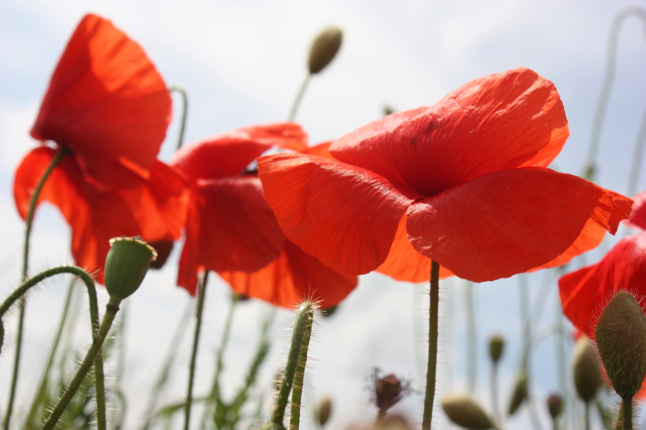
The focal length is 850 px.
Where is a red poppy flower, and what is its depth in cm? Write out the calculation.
Location: (447, 189)
Endpoints: (268, 202), (628, 200)
Size in the image = √((628 − 268)² + (202 − 200)²) = 360 px
True size ≈ 7.6 cm
Distance = focal length × true size ÷ size in the image = 850 × 7.6 ÷ 360 = 17.9 cm
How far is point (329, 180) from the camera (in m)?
0.182
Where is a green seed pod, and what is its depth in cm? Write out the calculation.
Location: (586, 368)
Endpoints: (583, 336), (588, 401)
Size in the image = √((588 − 583)² + (401 − 336)²) = 65 px
True size ≈ 1.7 cm
Distance = focal length × true size ÷ size in the image = 850 × 1.7 ÷ 65 = 22.2 cm
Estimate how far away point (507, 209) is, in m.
0.169
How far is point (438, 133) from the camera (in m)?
0.184
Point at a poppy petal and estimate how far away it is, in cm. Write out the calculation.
Location: (463, 134)
Endpoints: (339, 159), (564, 111)
Size in the image = √((564 − 339)² + (159 − 111)²) = 230 px
True size ≈ 5.0 cm
Distance = focal length × true size ÷ size in the image = 850 × 5.0 ÷ 230 = 18.5 cm
